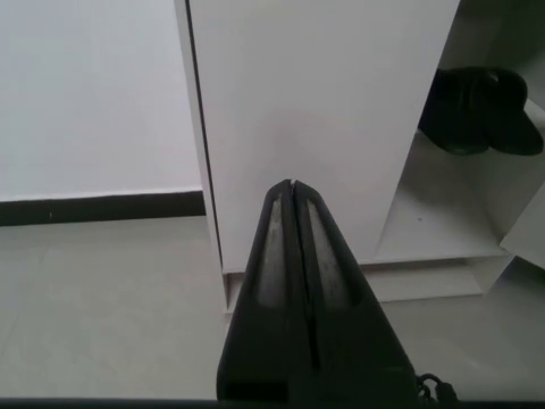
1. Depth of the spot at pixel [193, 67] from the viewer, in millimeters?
Around 336 mm
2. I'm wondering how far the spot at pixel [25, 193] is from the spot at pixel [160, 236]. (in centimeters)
Around 28.2 cm
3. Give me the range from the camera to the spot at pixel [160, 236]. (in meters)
Around 0.777 m
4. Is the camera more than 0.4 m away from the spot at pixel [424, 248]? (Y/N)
Y
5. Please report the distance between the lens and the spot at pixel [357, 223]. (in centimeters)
Around 51.9 cm
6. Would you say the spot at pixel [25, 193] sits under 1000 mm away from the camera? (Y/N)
Y
